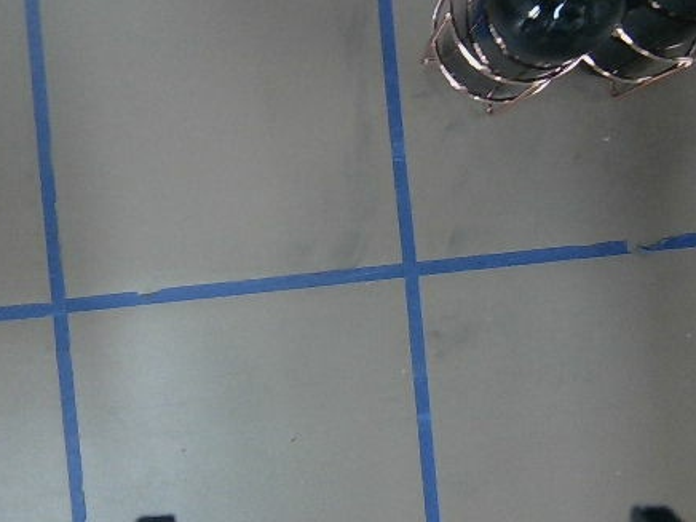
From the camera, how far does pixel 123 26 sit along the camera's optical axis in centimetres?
50.2

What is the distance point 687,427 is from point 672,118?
0.219 metres

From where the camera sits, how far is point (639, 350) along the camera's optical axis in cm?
52.3

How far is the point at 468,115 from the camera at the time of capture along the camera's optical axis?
51.2 centimetres

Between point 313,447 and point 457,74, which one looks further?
point 313,447

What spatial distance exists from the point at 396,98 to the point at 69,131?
0.740 ft

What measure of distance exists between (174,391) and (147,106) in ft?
0.648

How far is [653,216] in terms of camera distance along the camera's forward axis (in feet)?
1.707

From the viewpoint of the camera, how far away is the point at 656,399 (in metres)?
0.525

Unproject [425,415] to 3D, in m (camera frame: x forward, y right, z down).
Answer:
(0.519, 0.054, 0.109)

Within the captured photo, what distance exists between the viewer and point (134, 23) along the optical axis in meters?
0.502

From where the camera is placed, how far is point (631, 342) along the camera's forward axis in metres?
0.523

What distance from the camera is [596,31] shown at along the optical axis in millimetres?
346

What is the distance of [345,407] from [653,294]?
0.761 ft

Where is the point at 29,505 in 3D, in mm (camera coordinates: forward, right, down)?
(511, -219, 168)

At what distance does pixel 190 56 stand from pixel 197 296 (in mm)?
165

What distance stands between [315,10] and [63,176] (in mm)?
207

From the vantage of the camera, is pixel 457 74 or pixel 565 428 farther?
pixel 565 428

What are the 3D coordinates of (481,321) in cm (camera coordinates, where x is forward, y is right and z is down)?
(51.8, 9.4, 4.3)

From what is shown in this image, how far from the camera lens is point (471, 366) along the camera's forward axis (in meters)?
0.519

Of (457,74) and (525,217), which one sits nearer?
(457,74)
